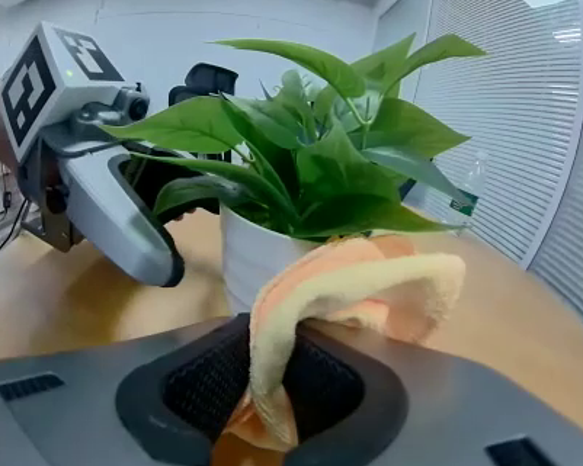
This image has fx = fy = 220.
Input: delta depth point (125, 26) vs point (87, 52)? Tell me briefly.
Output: Relative to point (87, 52), point (125, 26) is further back by 1639 mm.
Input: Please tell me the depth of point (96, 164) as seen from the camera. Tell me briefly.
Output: The z-distance from the camera to point (96, 164) is 94 mm.
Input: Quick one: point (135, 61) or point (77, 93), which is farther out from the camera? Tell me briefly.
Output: Of point (77, 93) and point (135, 61), the one sitting further away is point (135, 61).
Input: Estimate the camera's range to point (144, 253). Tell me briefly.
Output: From where the picture was taken, point (144, 253) is about 92 mm away.
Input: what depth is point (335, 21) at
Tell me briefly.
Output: The distance from the camera to point (335, 21) is 1929 mm.
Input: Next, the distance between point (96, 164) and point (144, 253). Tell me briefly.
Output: In the real scene, point (96, 164) and point (144, 253) are separated by 64 mm, point to point.
